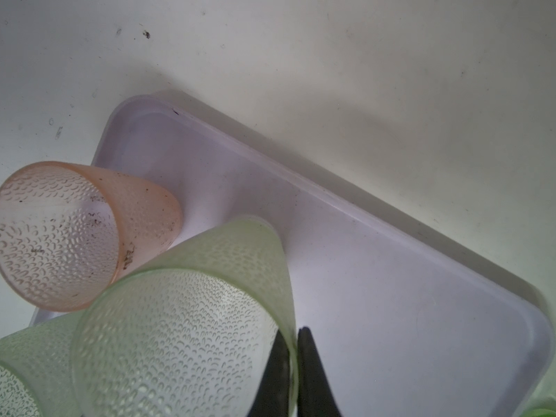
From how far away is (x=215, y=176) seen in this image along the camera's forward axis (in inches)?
7.55

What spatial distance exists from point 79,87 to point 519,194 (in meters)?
0.36

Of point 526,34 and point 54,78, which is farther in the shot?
point 54,78

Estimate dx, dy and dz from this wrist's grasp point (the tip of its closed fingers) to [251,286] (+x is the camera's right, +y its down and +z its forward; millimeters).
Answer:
(-14, -24, -16)

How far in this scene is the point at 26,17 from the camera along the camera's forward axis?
204 millimetres

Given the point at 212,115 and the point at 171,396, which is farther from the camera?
the point at 212,115

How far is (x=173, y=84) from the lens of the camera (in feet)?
0.63

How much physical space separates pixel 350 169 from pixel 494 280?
13.6 centimetres

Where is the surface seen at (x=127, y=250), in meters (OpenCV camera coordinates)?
(-0.078, 0.020, 0.129)

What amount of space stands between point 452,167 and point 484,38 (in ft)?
0.30

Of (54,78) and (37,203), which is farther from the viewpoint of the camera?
(54,78)

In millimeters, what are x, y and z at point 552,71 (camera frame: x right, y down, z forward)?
(200, -94, 154)

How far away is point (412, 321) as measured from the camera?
0.18 meters

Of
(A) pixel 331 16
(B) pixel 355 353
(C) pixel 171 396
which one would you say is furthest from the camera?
(B) pixel 355 353

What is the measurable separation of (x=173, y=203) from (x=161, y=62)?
0.349 feet

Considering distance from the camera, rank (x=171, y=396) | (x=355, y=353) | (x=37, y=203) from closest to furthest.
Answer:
(x=171, y=396), (x=37, y=203), (x=355, y=353)

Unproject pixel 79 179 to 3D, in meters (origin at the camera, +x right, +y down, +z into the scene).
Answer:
(-0.122, -0.017, 0.154)

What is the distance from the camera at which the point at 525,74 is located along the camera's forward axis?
0.16m

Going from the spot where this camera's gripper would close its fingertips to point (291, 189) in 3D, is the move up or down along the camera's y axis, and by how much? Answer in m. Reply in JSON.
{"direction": "up", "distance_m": 0.063}

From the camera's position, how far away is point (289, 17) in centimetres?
17.5

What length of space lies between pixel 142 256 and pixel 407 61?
0.724 ft

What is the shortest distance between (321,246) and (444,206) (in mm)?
100

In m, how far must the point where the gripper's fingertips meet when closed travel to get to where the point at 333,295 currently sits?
0.10

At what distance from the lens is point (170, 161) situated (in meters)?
0.20

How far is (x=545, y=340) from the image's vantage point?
167 mm

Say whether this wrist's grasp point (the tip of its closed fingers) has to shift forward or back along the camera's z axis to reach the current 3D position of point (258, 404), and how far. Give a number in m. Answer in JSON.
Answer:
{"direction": "back", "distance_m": 0.034}

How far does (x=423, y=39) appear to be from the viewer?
164 mm
